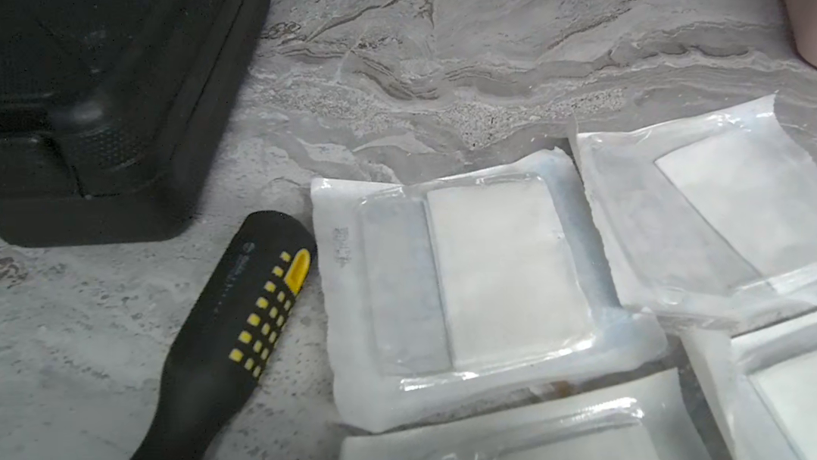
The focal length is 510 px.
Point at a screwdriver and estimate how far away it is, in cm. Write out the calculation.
Pixel: (230, 330)
Edges: (169, 352), (251, 393)
Size in the image = √((251 - 169)² + (393 - 352)²) = 92 px
True size ≈ 2.7 cm
Depth = focal length × true size / size in the image = 510 × 2.7 / 92 = 15.0 cm
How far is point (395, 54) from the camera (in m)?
0.294
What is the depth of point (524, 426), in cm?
15.5
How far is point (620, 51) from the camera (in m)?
0.293
